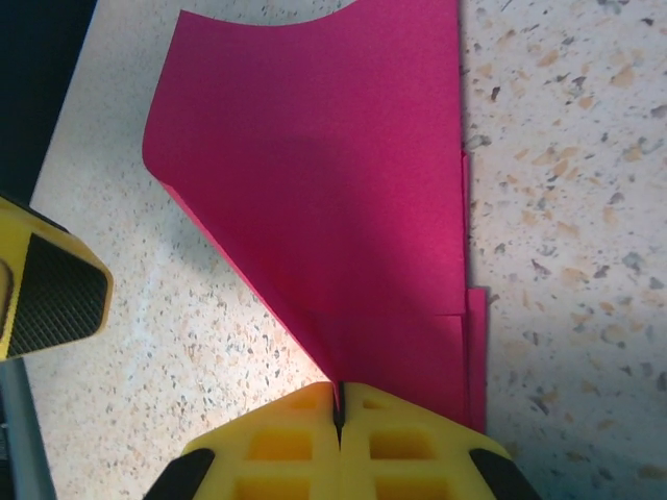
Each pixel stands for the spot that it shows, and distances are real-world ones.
the spot at pixel 429,392 distance from the spot at pixel 256,217:
8.4 cm
depth to the spot at pixel 256,217:
14.3 cm
the spot at pixel 429,392 camera depth:
8.9 cm
